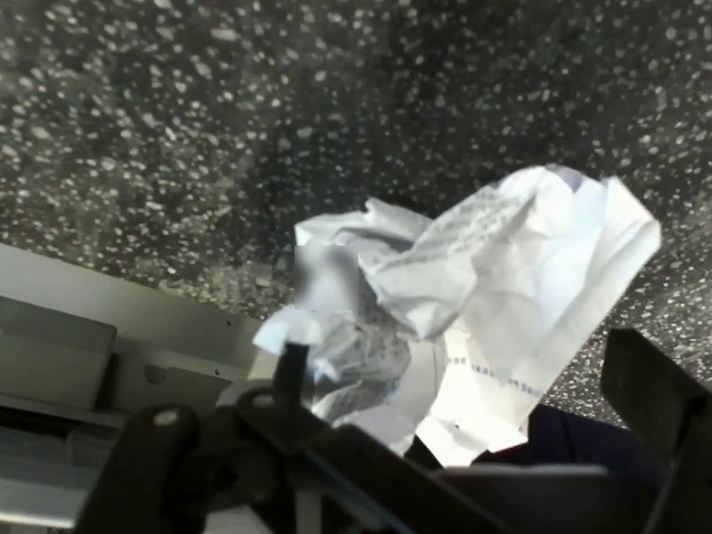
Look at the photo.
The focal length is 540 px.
What's the z-distance of the surface at (2, 475) from the camera?

14.8 cm

Compute the depth of the surface at (110, 317) in camera coordinates.

40.2 cm

Along the viewing direction, how far away is the surface at (142, 113)?

12.7 cm

Range to the surface at (180, 431)?

10.2 cm

